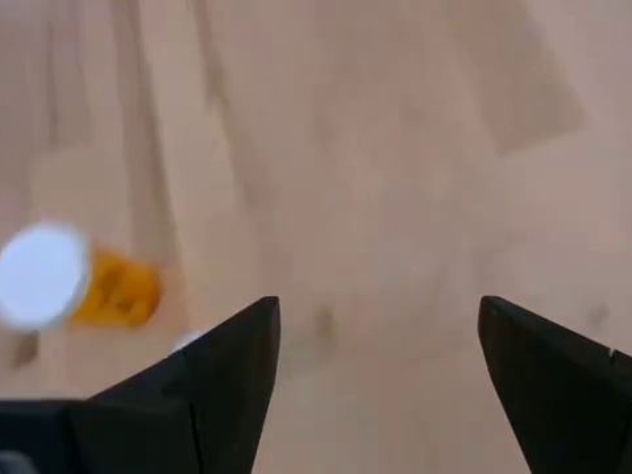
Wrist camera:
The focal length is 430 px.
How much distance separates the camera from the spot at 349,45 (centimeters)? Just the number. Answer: 26.0
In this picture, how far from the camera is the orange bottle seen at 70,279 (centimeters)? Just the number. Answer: 18.1
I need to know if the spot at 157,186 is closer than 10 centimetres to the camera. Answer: nope
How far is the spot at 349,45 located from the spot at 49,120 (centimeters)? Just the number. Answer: 20.8
